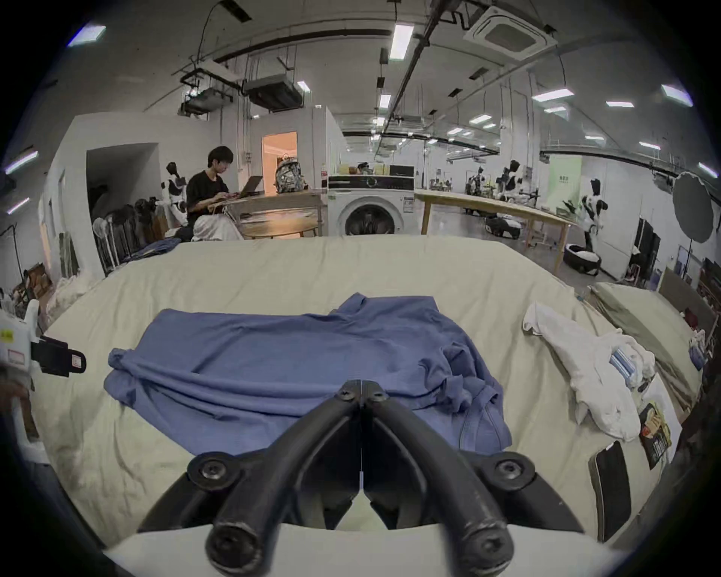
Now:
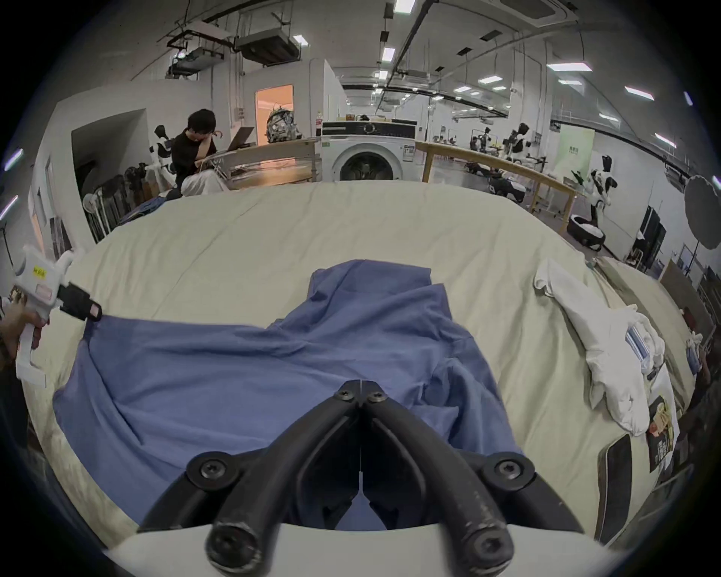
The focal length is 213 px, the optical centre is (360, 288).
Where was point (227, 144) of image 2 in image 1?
[236, 189]
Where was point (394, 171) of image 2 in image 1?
[395, 222]
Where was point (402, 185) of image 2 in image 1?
[405, 239]
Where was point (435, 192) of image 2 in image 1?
[434, 245]
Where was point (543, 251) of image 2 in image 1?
[533, 293]
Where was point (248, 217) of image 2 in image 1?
[268, 271]
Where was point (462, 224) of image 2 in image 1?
[460, 276]
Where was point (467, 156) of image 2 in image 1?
[462, 202]
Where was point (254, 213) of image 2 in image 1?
[273, 266]
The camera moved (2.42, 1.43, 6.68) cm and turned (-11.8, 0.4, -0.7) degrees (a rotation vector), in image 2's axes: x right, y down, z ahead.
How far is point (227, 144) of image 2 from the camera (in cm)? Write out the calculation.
Match in image 1: (236, 189)
Lens distortion: too large to triangulate
Depth: about 408.2 cm
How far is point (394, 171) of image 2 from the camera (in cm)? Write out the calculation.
Match in image 1: (395, 222)
Lens distortion: too large to triangulate
Depth: about 124.7 cm
